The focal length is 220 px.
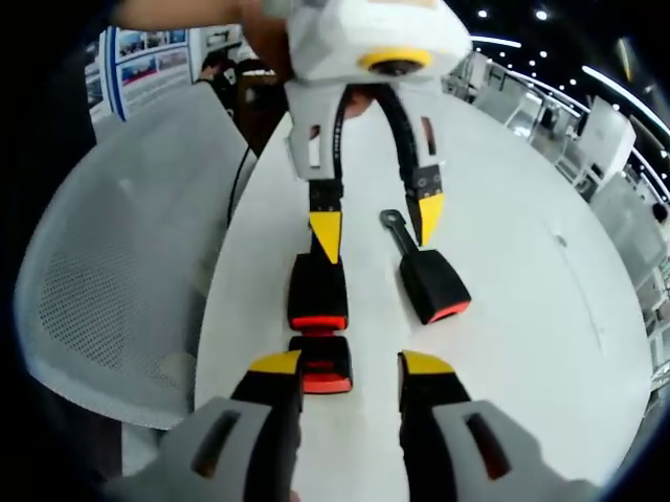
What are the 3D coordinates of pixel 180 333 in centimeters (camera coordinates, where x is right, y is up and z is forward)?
(-16.5, -7.9, 17.2)

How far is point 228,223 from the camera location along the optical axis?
11.52 inches

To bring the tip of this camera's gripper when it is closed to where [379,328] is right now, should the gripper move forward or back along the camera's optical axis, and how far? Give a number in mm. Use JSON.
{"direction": "forward", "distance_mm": 65}

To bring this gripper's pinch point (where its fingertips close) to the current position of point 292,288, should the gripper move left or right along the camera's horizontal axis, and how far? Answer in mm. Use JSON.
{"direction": "left", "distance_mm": 45}

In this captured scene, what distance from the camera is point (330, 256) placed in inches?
6.52

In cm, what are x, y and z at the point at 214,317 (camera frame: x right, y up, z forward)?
(-12.5, -6.0, 18.5)

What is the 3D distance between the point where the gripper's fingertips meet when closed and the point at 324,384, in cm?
3.2

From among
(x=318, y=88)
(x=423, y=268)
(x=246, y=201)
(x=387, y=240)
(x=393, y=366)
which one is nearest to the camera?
(x=318, y=88)

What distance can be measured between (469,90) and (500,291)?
529.8cm

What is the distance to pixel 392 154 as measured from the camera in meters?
0.396

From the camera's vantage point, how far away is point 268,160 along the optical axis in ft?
1.190

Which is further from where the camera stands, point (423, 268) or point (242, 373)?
point (423, 268)

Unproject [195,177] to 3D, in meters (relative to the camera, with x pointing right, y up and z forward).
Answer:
(-0.191, 0.103, 0.229)

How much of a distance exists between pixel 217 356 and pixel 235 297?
62mm

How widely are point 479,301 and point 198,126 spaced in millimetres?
420

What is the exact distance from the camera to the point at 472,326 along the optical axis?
7.52 inches

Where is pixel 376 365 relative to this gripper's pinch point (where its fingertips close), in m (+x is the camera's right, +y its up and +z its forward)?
(0.025, -0.030, 0.044)

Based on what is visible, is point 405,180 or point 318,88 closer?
point 318,88

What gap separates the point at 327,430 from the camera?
0.134 metres

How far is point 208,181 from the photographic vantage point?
257 millimetres

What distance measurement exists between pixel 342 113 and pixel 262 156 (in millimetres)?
321

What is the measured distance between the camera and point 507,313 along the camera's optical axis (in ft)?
0.654

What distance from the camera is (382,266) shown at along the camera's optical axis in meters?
0.233

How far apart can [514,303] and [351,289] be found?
0.204 metres

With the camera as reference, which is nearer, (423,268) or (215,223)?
(423,268)

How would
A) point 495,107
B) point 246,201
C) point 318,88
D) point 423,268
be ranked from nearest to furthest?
1. point 318,88
2. point 423,268
3. point 246,201
4. point 495,107

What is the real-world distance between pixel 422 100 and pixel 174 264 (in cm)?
26.4
